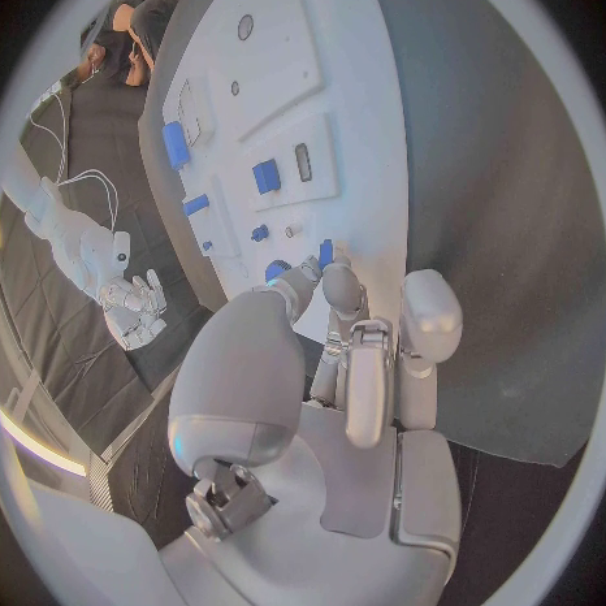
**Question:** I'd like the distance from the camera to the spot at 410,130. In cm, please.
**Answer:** 7.7 cm

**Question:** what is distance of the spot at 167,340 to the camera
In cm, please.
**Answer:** 106.0 cm

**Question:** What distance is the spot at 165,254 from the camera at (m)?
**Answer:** 1.001 m

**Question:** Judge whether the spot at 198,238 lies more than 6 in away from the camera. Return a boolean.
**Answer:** true

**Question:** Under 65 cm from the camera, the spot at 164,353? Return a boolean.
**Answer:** false

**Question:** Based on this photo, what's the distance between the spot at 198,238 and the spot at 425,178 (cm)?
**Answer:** 37.3 cm

